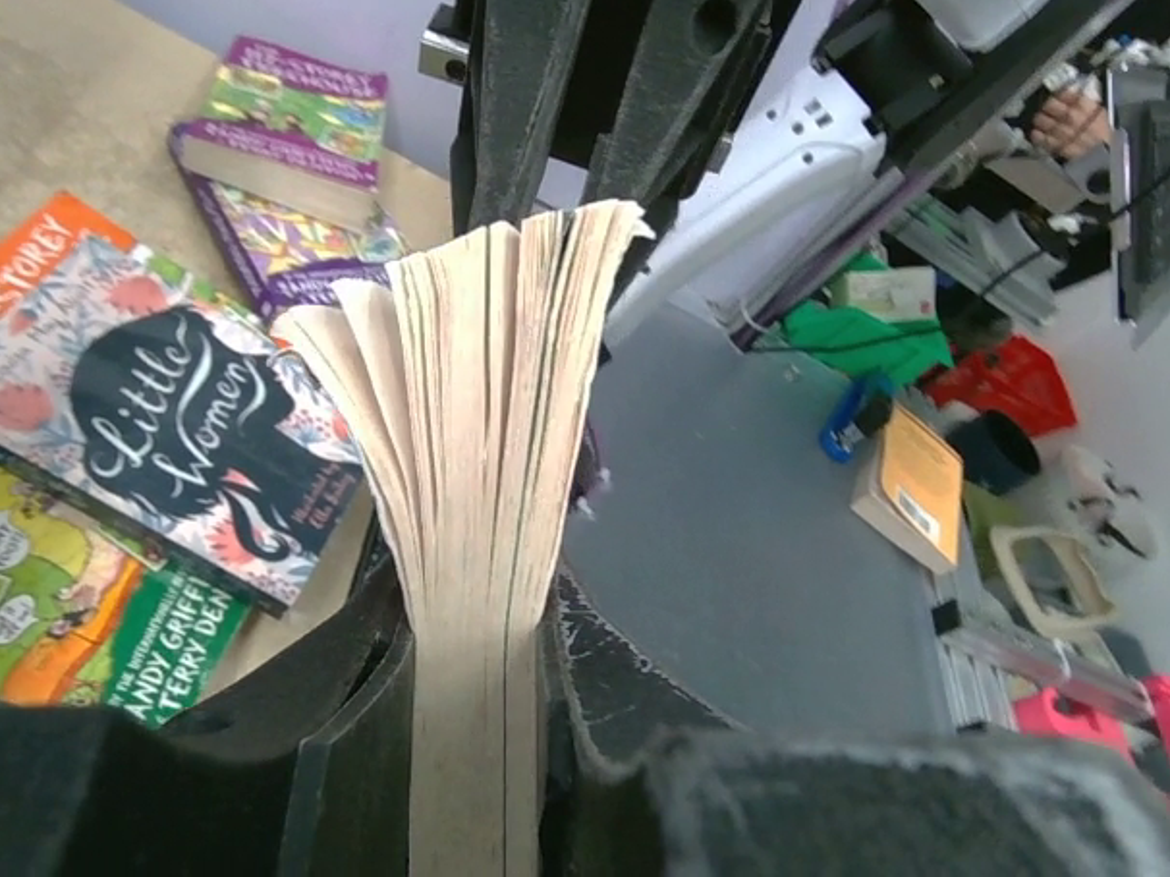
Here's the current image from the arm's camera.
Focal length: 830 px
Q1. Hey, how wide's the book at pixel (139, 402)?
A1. Around 19 cm across.

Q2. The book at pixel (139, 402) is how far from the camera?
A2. Looks like 43 cm.

